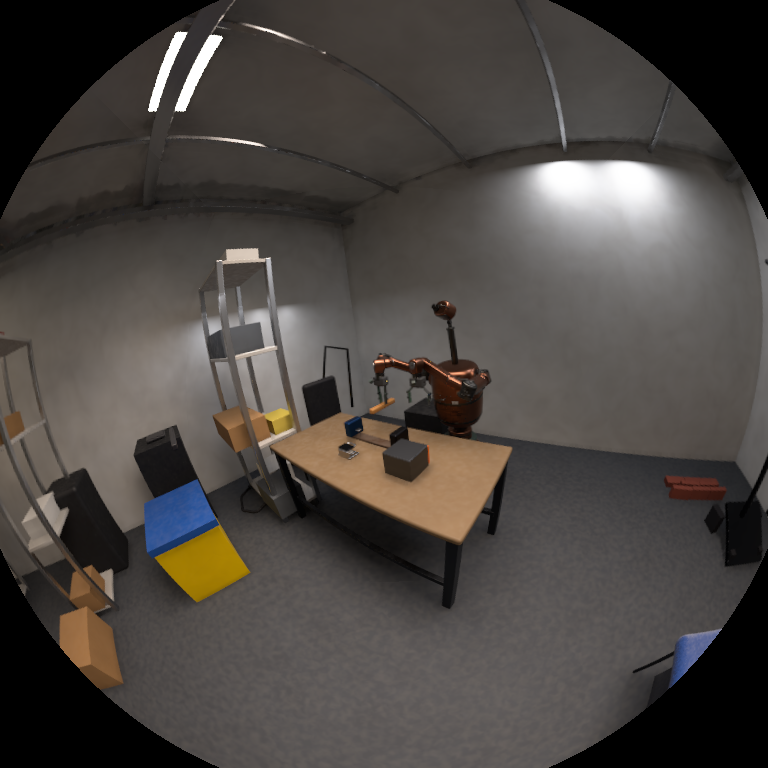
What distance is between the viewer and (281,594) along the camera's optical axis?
1.206 metres

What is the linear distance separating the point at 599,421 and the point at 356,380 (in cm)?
361.1

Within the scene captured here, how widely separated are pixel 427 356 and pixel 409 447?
219.2cm

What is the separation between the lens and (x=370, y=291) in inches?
143.67

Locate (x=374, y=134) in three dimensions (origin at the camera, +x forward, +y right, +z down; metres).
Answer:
(1.598, -0.093, -2.443)

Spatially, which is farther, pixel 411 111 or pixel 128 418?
pixel 128 418

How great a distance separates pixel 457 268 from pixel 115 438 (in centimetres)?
433.1

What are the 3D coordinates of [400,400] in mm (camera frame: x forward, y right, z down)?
(3891, 256, 256)

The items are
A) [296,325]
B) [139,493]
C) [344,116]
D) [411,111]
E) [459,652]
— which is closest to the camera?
[459,652]

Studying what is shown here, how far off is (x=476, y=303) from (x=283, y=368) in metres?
2.206

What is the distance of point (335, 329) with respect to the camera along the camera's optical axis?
377.2cm

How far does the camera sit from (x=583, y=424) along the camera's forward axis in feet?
7.256

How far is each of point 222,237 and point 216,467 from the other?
2.784 meters

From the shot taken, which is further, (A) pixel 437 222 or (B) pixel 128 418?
(A) pixel 437 222

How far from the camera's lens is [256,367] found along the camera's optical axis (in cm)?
284.7

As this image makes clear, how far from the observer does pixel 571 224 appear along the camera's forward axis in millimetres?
1701

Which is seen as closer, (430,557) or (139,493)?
(430,557)

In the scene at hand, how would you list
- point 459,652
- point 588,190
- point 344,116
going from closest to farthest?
point 459,652, point 344,116, point 588,190

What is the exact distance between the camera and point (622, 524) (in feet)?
3.710

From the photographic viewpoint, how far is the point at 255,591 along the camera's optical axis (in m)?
1.197

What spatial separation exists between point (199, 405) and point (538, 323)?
385.1 centimetres

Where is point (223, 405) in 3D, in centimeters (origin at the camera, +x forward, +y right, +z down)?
(220.3, -163.7, 21.9)

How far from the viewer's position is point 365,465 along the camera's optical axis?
146.0 centimetres
